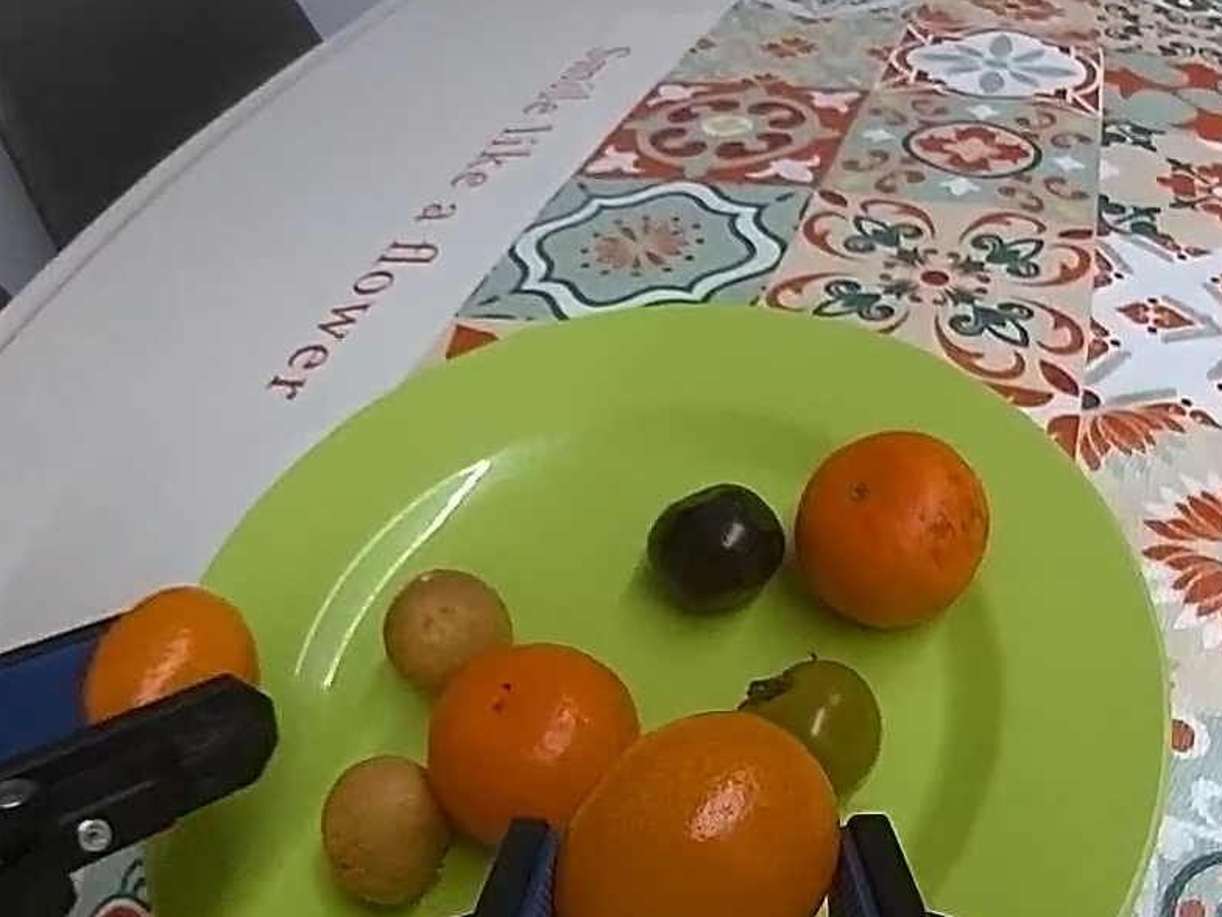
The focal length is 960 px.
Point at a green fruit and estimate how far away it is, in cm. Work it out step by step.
Position in the image: (817, 694)
Edges: (779, 674), (876, 759)
Apparent size = sqrt((876 - 779)^2 + (759 - 674)^2) = 129 px
True size: about 2.3 cm
Depth = focal length * true size / apparent size = 960 * 2.3 / 129 = 17.1 cm
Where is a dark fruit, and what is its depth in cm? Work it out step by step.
Position in the image: (722, 540)
Edges: (659, 585), (774, 513)
Apparent size = sqrt((774 - 659)^2 + (585 - 513)^2) = 136 px
True size: about 2.9 cm
Depth = focal length * true size / apparent size = 960 * 2.9 / 136 = 20.5 cm
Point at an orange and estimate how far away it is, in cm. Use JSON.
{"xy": [703, 849], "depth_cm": 10.8}
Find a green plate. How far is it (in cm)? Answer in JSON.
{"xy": [530, 462], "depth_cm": 24.3}
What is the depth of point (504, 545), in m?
0.232
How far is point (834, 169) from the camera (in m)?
0.334
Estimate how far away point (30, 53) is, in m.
0.656
